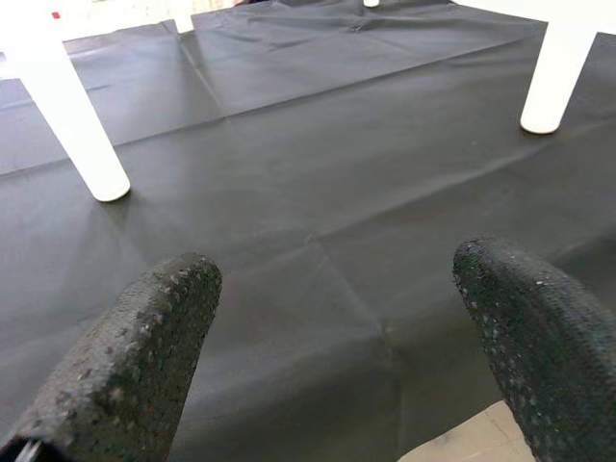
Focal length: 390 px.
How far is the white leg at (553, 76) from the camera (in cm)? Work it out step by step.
Actual size ≈ 2.7 cm
Opposite edges: (535, 70), (574, 83)
Size in the image = √((574 - 535)² + (83 - 70)²) = 41 px
Distance from the camera = focal length · actual size / size in the image = 390 · 2.7 / 41 = 25.7 cm
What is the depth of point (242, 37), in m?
0.578
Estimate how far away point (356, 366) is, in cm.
16.7
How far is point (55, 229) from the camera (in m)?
0.250
